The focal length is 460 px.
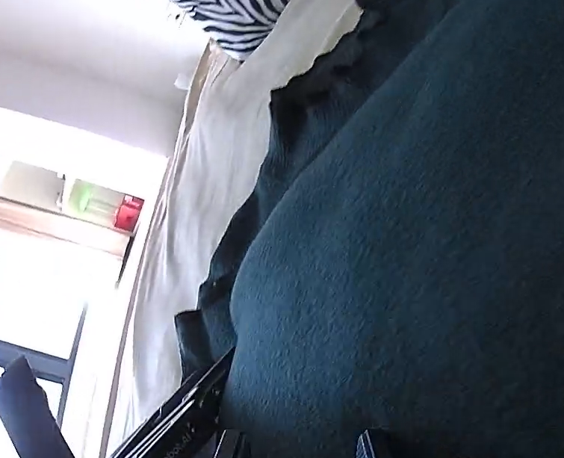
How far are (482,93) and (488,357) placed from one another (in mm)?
84

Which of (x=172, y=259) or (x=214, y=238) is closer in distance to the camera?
(x=214, y=238)

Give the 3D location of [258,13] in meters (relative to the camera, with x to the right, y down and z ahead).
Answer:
(-0.038, -0.342, 0.665)

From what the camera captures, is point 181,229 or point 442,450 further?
point 181,229

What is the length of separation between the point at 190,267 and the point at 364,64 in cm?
34.4

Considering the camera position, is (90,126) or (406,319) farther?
(90,126)

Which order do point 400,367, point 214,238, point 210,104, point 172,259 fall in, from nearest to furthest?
point 400,367 → point 214,238 → point 172,259 → point 210,104

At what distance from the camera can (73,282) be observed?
8.146 feet

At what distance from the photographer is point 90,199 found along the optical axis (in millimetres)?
2444

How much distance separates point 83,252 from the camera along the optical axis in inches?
94.50

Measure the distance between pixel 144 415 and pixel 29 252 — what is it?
88.87 inches

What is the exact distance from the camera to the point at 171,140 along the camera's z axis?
215.9 cm

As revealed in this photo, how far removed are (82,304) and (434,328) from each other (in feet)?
8.78

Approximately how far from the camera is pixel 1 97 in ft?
6.08

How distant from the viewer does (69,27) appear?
1.92 meters

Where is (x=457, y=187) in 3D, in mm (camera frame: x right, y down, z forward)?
(52, -14, 132)

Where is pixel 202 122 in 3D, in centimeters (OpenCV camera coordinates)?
(-14.8, -20.2, 83.9)

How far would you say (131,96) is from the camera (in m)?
2.19

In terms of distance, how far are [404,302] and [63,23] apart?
233.6 cm

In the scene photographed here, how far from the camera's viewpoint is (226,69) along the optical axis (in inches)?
34.48

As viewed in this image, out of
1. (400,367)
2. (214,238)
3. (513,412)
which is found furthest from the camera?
(214,238)

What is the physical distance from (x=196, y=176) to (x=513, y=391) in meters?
0.65

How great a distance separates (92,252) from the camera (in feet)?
7.92
